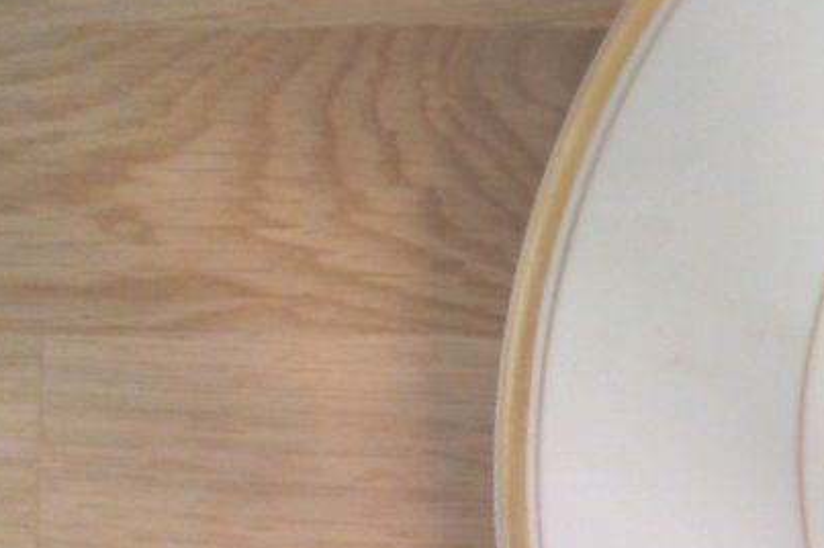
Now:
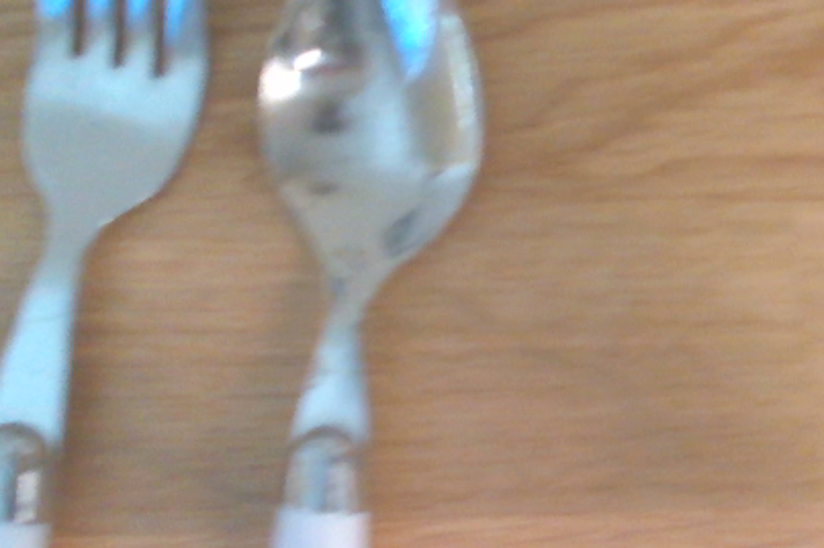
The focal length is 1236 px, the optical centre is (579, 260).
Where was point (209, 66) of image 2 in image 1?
out of view
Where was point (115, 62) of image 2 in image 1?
out of view
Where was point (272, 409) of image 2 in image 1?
out of view
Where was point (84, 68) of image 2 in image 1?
out of view
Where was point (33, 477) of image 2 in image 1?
out of view
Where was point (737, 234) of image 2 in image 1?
out of view
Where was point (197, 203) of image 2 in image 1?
out of view
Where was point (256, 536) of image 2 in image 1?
out of view
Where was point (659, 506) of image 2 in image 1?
out of view
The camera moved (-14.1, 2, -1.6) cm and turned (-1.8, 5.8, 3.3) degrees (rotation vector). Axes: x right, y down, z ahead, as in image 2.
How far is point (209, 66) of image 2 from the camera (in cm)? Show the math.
In image 1: out of view, so can't triangulate
Depth ~ 20.8 cm
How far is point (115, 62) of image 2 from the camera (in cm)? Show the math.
In image 1: out of view, so can't triangulate
Depth ~ 20.6 cm
